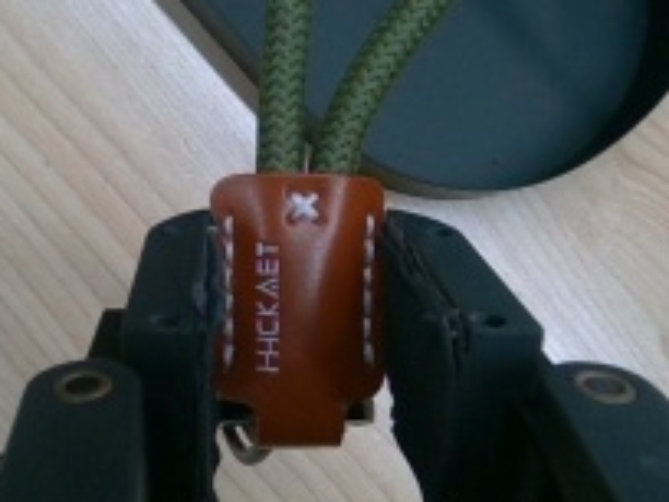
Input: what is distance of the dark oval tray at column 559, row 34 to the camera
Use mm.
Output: ~268 millimeters
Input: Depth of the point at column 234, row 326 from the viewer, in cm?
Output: ~10 centimeters
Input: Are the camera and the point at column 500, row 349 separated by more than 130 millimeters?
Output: no
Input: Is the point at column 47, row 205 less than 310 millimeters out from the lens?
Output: yes
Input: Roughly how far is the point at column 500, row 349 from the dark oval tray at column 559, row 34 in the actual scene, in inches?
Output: ~9 inches
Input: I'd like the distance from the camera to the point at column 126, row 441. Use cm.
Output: ~6 centimeters
